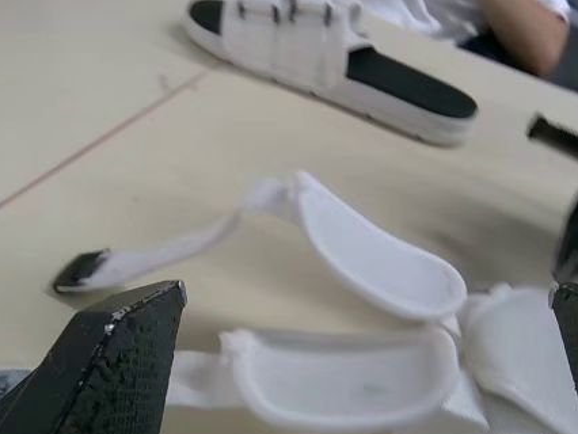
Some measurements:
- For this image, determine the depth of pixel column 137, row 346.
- Approximately 0.078 metres
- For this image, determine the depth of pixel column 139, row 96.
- Approximately 0.355 metres
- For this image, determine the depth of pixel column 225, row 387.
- Approximately 0.158 metres
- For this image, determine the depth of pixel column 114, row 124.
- Approximately 0.324 metres
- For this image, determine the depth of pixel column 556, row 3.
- Approximately 0.949 metres
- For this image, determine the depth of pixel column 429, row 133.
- Approximately 0.412 metres
